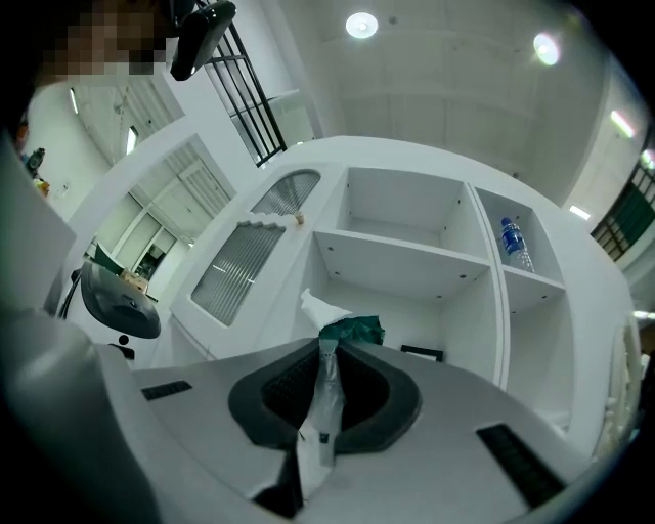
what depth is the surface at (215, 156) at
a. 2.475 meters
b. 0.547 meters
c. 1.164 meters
c
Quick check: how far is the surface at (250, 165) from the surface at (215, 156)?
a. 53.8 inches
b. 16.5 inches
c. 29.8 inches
b
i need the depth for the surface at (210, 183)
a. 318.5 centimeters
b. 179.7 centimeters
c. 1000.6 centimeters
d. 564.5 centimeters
b
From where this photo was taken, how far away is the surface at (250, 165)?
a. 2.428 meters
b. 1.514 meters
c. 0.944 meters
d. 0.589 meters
b
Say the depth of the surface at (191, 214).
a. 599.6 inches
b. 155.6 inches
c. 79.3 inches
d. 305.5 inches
c
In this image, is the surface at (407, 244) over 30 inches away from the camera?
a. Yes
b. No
b
